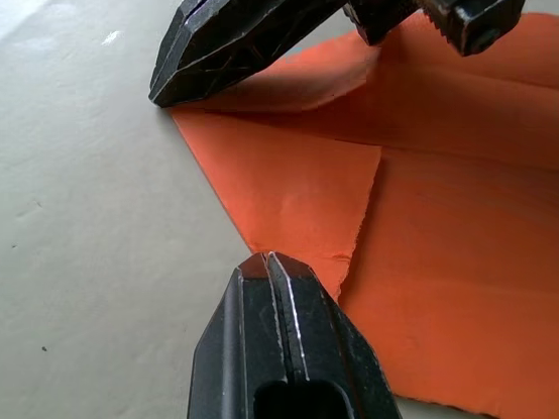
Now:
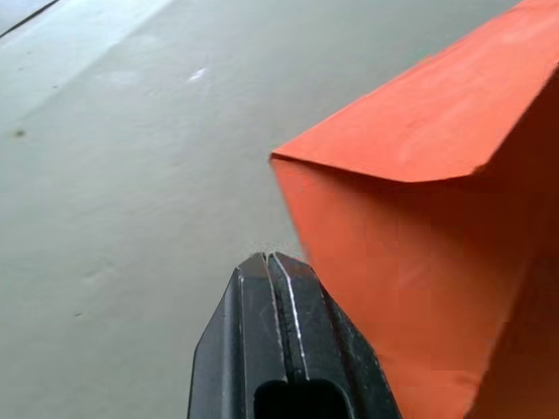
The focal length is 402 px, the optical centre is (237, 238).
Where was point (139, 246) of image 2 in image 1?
[65, 186]
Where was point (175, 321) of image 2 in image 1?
[100, 241]
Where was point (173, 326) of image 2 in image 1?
[98, 245]
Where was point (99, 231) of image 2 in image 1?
[27, 178]
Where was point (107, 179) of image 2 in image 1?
[32, 133]
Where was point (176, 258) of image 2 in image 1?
[99, 192]
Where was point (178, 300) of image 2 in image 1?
[102, 225]
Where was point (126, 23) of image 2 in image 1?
out of view
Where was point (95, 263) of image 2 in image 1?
[26, 203]
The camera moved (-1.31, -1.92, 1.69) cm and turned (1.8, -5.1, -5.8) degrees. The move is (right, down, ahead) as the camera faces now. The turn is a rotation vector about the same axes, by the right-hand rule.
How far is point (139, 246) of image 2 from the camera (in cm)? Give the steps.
Same point in image 1: (65, 186)
Lens distortion: small
Corrected for the turn = (65, 186) rotated by (-1.8, 5.1, 5.8) degrees = (112, 186)
Parallax in y = 186 - 246 = -60 px
Pixels from centre = 186 - 238 = -52 px
Depth = (focal length · move down - pixels from centre · move ahead) / parallax = (402 · (-1.92) - (-52) · 1.69) / (-60) = (-771.84 - (-87.88)) / (-60) = -683.96 / (-60) = 11.4 cm
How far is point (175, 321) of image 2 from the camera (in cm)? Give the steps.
Same point in image 1: (100, 241)
Lens distortion: small
Corrected for the turn = (100, 241) rotated by (-1.8, 5.1, 5.8) degrees = (139, 242)
Parallax in y = 242 - 321 = -79 px
Pixels from centre = 242 - 238 = 4 px
Depth = (focal length · move down - pixels from centre · move ahead) / parallax = (402 · (-1.92) - 4 · 1.69) / (-79) = (-771.84 - 6.76) / (-79) = -778.6 / (-79) = 9.9 cm
